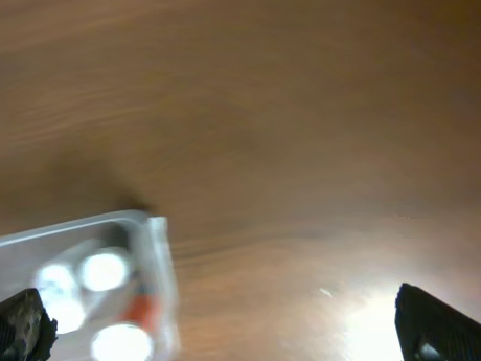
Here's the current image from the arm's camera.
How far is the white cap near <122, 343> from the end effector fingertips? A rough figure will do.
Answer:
Approx. 7 in
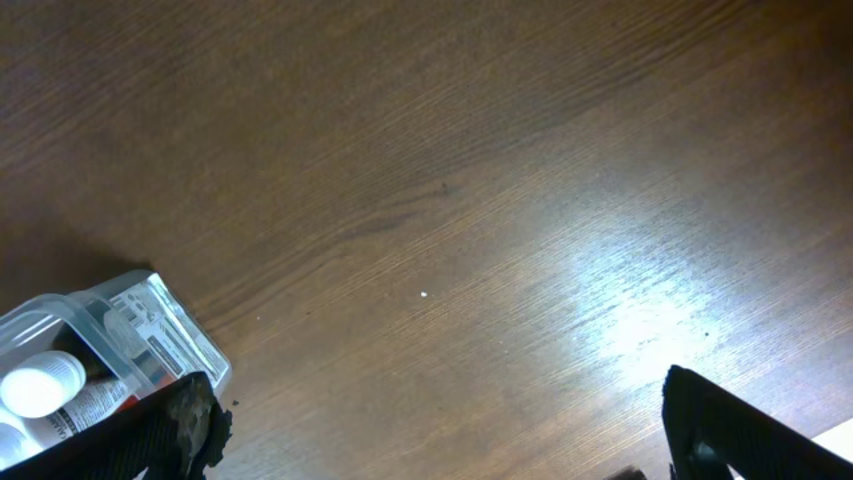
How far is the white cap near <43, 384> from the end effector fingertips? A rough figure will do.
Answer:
Approx. 9 in
